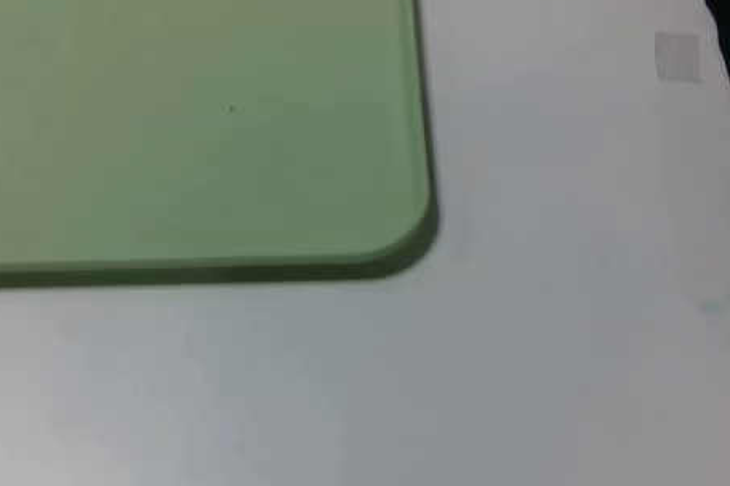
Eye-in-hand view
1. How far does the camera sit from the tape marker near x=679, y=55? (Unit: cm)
45.2 centimetres
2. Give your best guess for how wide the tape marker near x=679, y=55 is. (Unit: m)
0.019 metres
